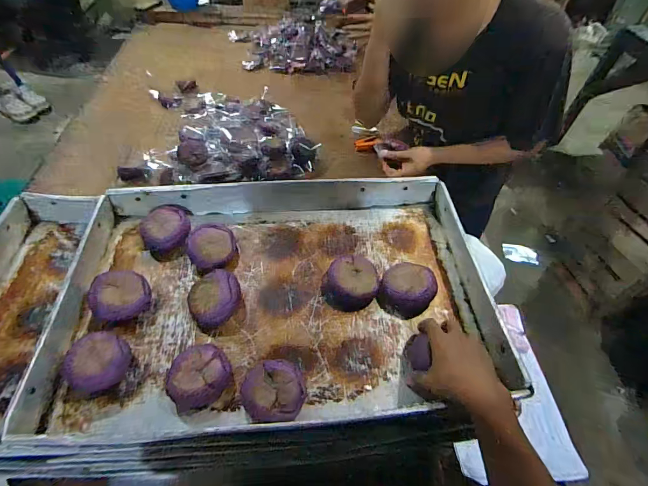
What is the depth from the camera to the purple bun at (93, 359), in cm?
47.9
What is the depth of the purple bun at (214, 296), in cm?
55.4
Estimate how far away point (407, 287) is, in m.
0.55
